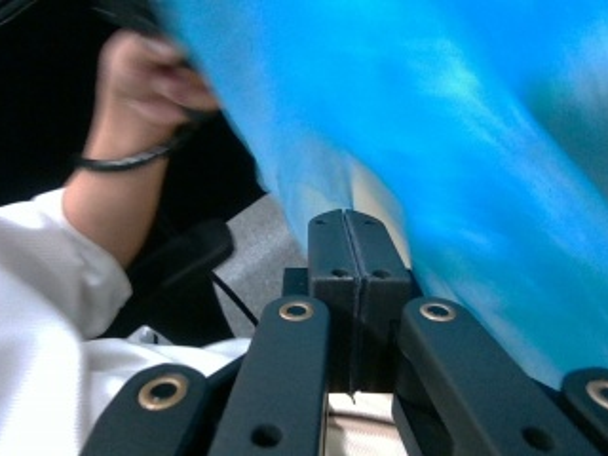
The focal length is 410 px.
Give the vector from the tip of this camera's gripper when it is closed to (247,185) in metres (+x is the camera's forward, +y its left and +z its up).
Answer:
(1.261, 0.194, 0.149)

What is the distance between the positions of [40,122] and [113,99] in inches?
35.95

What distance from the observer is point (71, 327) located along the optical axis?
0.318m

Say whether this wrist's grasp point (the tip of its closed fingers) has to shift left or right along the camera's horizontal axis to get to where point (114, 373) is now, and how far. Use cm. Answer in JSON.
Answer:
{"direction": "left", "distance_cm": 15.0}

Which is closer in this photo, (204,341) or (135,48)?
(135,48)

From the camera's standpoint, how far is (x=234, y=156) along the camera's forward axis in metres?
1.303

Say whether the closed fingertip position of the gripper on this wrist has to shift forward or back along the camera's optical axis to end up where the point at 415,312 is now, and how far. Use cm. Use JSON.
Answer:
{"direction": "back", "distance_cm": 4.1}

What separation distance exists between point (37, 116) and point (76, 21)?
261mm

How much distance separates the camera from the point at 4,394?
26.3cm

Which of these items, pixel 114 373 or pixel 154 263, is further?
pixel 154 263

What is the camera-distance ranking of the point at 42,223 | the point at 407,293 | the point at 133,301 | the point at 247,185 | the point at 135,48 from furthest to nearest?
the point at 247,185
the point at 133,301
the point at 42,223
the point at 135,48
the point at 407,293

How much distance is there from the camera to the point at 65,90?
1032 millimetres

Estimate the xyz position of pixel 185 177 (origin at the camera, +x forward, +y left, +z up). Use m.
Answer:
(1.280, 0.369, 0.157)

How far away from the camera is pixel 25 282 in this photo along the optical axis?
0.339m

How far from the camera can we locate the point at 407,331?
7.0cm

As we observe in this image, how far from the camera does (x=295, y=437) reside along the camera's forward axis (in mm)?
48

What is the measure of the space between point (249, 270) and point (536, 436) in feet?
4.634

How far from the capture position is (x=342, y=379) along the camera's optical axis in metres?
0.085

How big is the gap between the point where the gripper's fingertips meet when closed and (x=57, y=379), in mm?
259

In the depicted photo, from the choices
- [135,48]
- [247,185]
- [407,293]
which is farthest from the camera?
[247,185]

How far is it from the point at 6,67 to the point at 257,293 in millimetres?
902

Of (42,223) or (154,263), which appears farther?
(154,263)

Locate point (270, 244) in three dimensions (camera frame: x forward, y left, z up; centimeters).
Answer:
(148.1, 11.9, -5.8)

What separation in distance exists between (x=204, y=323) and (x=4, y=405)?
0.887 ft

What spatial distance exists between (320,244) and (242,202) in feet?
4.358

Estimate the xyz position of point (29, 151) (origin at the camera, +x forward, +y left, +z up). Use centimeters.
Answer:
(107.8, 72.5, 20.4)

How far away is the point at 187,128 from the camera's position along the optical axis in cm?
34.1
